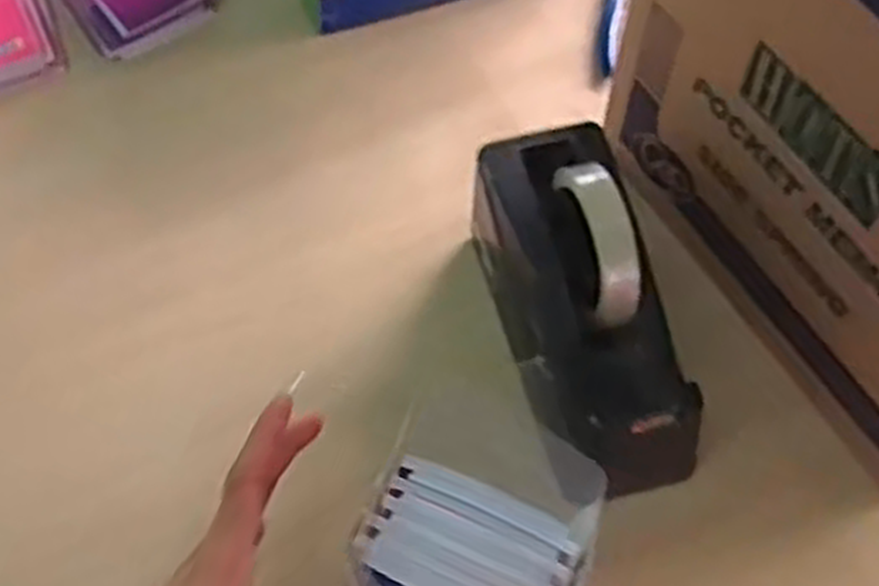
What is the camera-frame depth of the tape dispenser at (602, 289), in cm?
58.3
